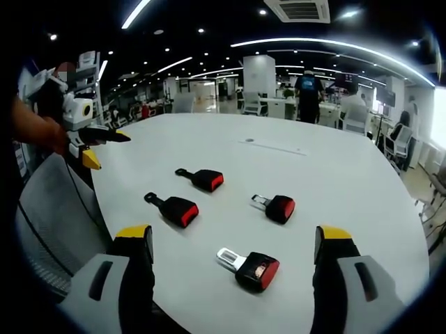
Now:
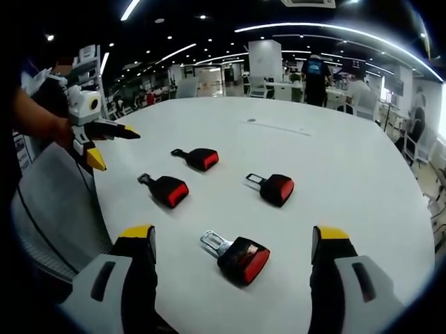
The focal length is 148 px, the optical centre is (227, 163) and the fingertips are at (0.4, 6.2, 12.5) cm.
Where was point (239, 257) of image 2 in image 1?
[254, 269]
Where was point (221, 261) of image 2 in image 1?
[238, 275]
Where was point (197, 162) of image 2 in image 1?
[203, 183]
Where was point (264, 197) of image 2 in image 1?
[269, 216]
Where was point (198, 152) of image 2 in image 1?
[203, 173]
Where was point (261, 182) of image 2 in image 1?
[266, 203]
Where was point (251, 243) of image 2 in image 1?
[263, 257]
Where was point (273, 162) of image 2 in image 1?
[273, 183]
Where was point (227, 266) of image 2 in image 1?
[244, 278]
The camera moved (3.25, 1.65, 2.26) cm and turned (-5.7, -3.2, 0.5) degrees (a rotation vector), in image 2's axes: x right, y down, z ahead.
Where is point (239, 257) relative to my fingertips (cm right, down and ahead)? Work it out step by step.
In image 1: (254, 269)
Lens distortion: too large to triangulate
Depth by eye ≈ 13.8 cm
Right of the camera ≈ 1.3 cm
Down from the camera ≈ 10.3 cm
Offset = (right, down, depth) - fingertips = (1.3, 10.3, 13.8) - (0.4, 6.2, 12.5) = (0.9, 4.1, 1.3) cm
Is that point where the fingertips would close? no
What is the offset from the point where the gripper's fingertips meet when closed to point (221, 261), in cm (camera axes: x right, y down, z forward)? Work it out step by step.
In image 1: (238, 275)
Lens distortion: too large to triangulate
Depth by eye ≈ 13.9 cm
Right of the camera ≈ -0.7 cm
Down from the camera ≈ 11.1 cm
Offset = (right, down, depth) - fingertips = (-0.7, 11.1, 13.9) - (0.4, 6.2, 12.5) = (-1.1, 4.9, 1.4) cm
Is that point where the fingertips would close? no
